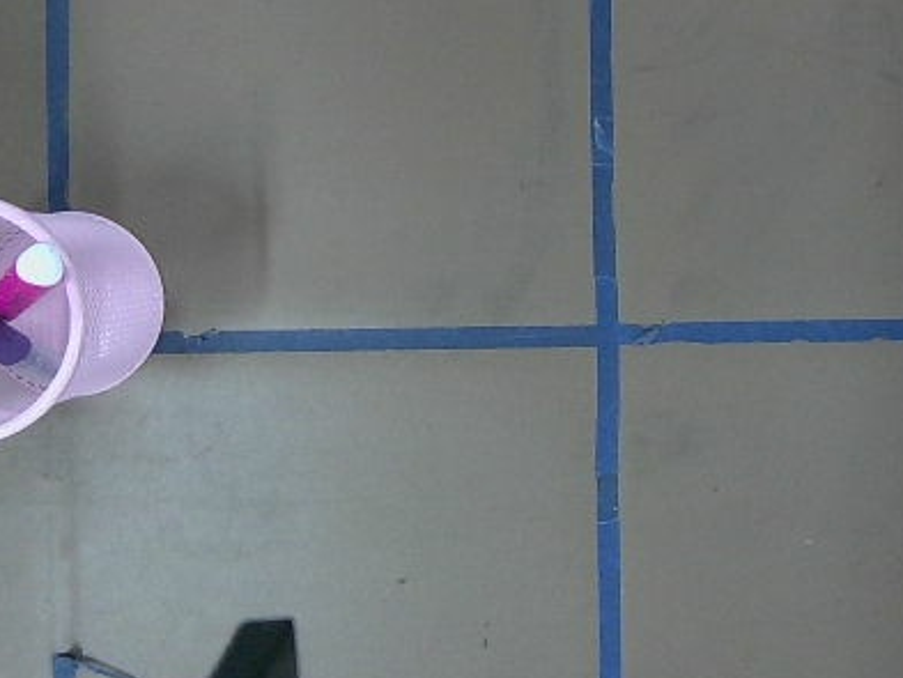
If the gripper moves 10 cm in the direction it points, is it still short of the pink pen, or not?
Yes.
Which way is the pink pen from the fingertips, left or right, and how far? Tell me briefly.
For the pink pen: 18.3 cm to the left.
